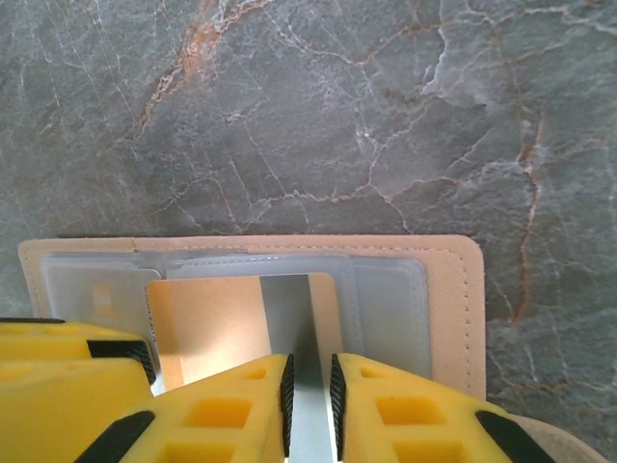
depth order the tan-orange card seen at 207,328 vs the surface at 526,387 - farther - The tan-orange card seen at 207,328
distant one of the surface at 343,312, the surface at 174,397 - The surface at 343,312
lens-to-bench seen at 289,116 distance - 9cm
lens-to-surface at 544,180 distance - 7cm
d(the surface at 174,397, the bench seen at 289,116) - 7cm
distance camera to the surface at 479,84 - 7cm
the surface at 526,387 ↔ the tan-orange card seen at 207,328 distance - 8cm
